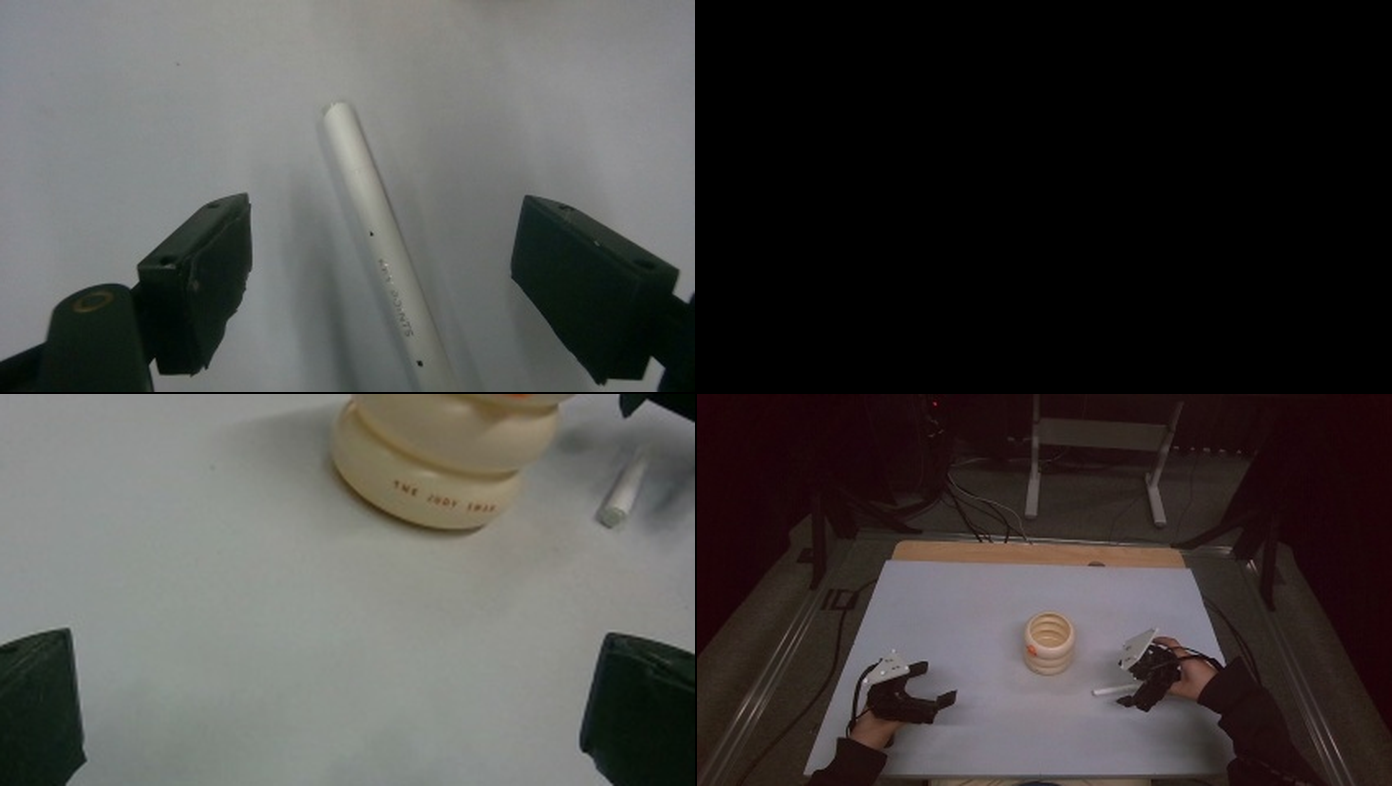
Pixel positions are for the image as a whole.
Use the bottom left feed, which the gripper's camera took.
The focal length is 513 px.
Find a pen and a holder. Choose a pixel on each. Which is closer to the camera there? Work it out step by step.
Pen: pixel (627, 492), depth: about 31.6 cm
Holder: pixel (455, 428), depth: about 21.2 cm
Compare the depths: 21.2 < 31.6
Closer: holder
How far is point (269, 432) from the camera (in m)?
0.290
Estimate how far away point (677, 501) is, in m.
0.352
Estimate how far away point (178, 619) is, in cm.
18.5
